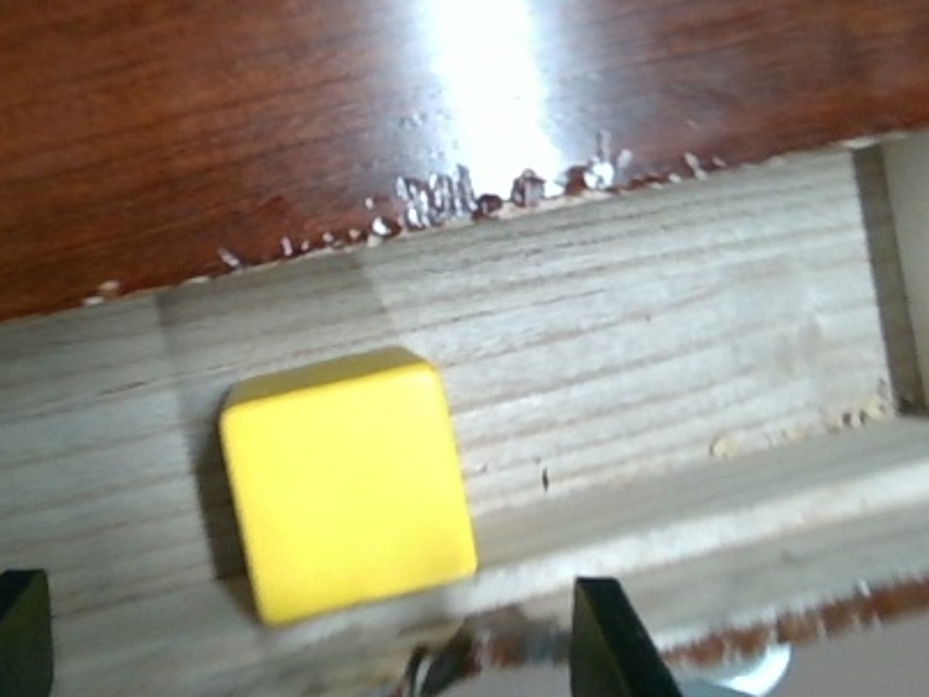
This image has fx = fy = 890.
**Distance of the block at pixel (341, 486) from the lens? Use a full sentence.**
Along the camera's viewing axis, the block at pixel (341, 486) is 194 millimeters out.

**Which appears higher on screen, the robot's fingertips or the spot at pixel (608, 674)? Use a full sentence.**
In the camera image, the robot's fingertips appear higher than the spot at pixel (608, 674).

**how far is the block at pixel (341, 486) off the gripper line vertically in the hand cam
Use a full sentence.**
In the wrist camera image, the vertical offset of the block at pixel (341, 486) from the gripper's pointing line is 10 millimeters up.

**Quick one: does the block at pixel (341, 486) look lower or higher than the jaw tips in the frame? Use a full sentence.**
The block at pixel (341, 486) is higher in the frame.

